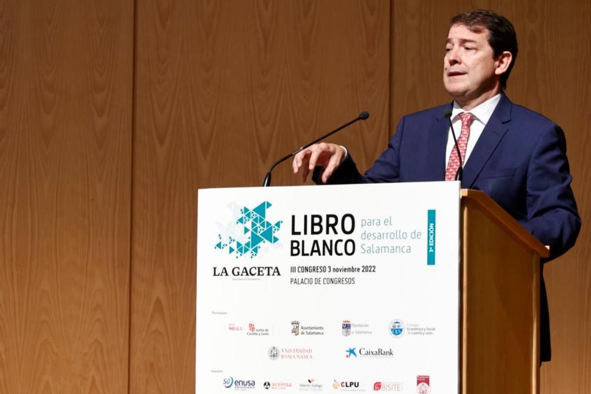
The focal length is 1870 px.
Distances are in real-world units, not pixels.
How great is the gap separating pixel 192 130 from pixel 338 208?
5063 millimetres

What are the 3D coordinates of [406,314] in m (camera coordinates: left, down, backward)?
(-0.23, 0.24, -3.81)

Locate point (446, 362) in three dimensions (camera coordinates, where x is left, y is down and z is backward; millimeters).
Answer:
(-301, 329, -3717)

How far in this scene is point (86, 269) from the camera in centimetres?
898

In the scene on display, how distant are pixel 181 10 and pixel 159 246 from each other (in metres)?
1.16

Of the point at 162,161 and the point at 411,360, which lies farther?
the point at 162,161

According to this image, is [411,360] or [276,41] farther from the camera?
[276,41]

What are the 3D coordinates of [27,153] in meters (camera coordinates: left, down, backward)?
(1.31, -0.21, -9.16)

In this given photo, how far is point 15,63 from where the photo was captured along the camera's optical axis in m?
9.24

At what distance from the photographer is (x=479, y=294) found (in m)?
3.88

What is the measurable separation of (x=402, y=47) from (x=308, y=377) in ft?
16.2

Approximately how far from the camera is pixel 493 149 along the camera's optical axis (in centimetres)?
531

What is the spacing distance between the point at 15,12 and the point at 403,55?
199 cm

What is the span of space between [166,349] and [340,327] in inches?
198

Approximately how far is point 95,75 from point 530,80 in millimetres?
2137

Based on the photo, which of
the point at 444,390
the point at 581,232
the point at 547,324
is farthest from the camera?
the point at 581,232

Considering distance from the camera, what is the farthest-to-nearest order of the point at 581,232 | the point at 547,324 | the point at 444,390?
1. the point at 581,232
2. the point at 547,324
3. the point at 444,390

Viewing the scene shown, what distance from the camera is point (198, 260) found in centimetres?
416

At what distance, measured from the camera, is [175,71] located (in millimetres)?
9039

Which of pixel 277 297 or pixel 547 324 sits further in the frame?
pixel 547 324

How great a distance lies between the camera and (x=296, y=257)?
4000 mm

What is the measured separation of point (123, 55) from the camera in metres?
9.09

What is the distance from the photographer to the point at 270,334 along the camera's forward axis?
399 centimetres
